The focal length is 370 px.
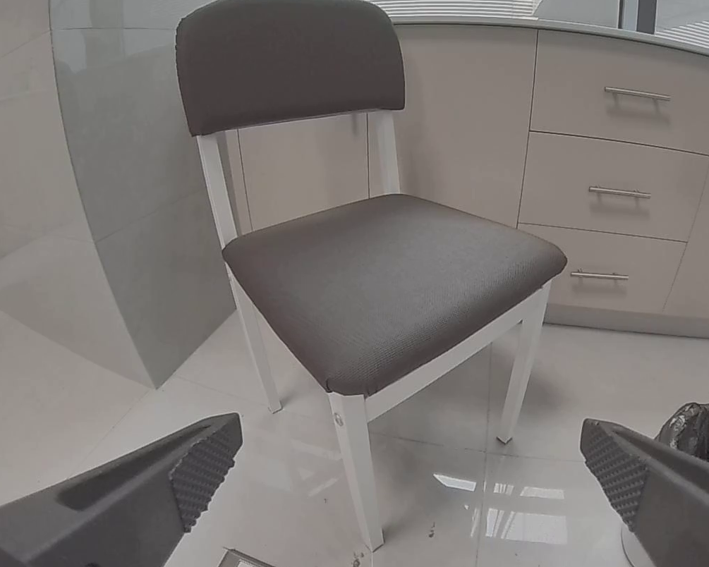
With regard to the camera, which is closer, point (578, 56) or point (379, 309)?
point (379, 309)

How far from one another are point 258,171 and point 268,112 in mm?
499

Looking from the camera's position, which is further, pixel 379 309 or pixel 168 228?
pixel 168 228

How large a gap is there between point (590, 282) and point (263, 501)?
905 millimetres

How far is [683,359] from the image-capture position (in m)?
0.784

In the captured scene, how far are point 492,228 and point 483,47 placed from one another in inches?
17.23

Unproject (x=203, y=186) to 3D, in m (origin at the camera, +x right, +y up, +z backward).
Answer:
(-0.405, 0.249, -0.924)

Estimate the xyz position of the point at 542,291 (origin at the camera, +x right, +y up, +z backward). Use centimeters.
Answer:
(26.9, -1.6, -48.3)

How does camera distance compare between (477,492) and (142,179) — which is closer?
(477,492)

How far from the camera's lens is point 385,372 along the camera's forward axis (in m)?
0.312

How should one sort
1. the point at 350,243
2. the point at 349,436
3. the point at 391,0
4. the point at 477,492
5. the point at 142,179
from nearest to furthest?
the point at 349,436
the point at 350,243
the point at 477,492
the point at 142,179
the point at 391,0

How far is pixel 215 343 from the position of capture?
3.366 feet

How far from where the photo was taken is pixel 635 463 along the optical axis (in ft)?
0.217

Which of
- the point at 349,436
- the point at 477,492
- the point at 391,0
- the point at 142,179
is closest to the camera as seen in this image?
the point at 349,436

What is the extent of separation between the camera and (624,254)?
2.491 feet

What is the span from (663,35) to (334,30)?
1.109 m

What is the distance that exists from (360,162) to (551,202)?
18.69 inches

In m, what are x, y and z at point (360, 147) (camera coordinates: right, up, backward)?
(0.011, 0.332, -0.856)

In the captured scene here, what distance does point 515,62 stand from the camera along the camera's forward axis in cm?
63.4

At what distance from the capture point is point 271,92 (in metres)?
0.497

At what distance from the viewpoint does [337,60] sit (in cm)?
53.1

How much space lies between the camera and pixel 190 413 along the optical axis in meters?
0.815

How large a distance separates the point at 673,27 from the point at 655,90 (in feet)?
1.901
